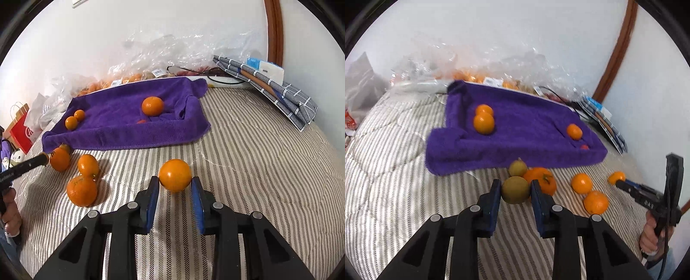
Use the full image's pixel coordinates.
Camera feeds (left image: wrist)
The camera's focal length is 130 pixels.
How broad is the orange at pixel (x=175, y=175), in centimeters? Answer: Roughly 2.9 cm.
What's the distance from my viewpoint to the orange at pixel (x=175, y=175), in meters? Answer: Roughly 0.107 m.
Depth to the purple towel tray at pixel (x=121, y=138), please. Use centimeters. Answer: Roughly 18.2 cm.
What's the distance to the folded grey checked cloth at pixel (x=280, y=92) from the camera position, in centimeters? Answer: Roughly 19.5 cm.
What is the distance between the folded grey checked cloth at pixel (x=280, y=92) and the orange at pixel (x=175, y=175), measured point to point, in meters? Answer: Roughly 0.272 m.
